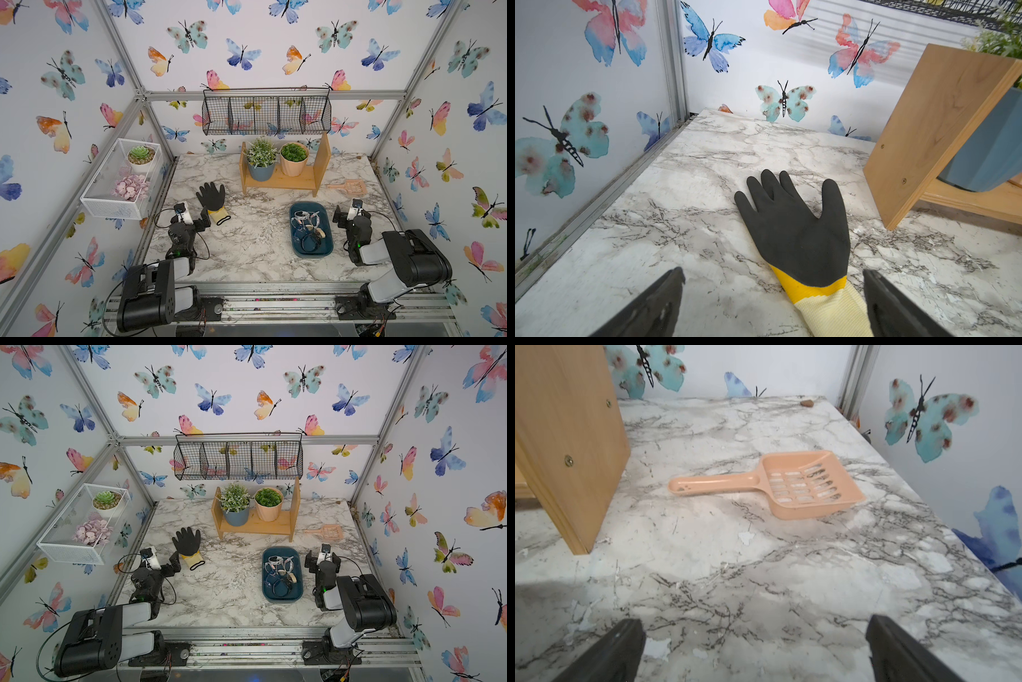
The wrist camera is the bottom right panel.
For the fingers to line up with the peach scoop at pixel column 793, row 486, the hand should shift 51 mm right.
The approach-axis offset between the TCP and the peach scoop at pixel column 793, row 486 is 191 mm.
